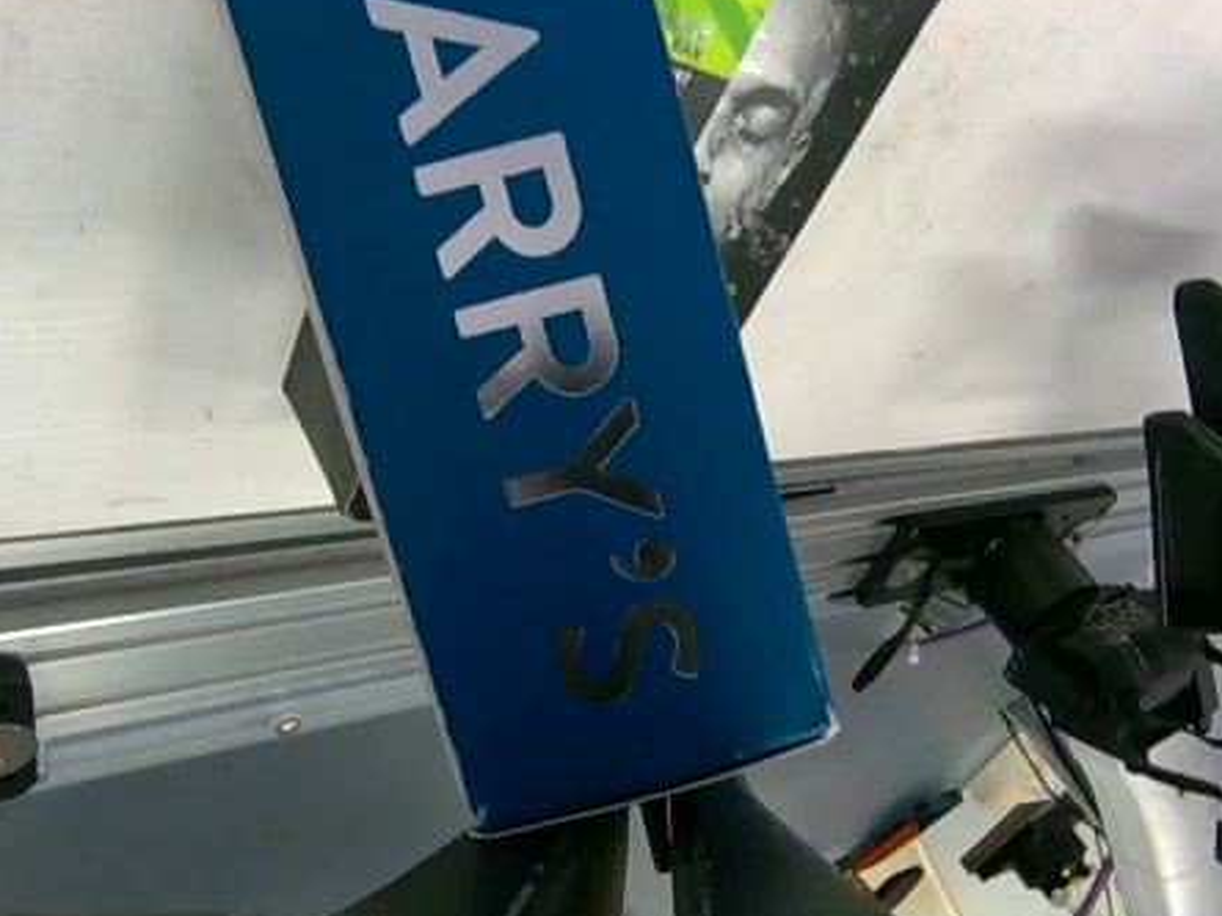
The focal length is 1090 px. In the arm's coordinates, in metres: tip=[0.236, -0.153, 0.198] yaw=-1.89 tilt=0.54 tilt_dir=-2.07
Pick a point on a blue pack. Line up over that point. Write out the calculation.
Blue pack: at (462, 78)
Where the gripper would land: (256, 72)
Gap right in the picture ≈ -0.002 m
Gap up in the picture ≈ 0.080 m
Picture right, in the arm's axes = (cos(yaw), sin(yaw)) = (cos(-1.89), sin(-1.89)) = (-0.314, -0.949)
Picture up, in the arm's axes = (-sin(yaw), cos(yaw)) = (0.949, -0.314)
Move = gap right * picture right + gap up * picture up = -0.002 * (-0.314, -0.949) + 0.080 * (0.949, -0.314) = (0.077, -0.023) m
New position = tip + move = (0.236, -0.153) + (0.077, -0.023) = (0.313, -0.176) m
Distance to move = sqrt(0.077^2 + (-0.023)^2) = 0.080 m
Lined up before the move (within 0.02 m)? 0.080 >= 0.02, so no
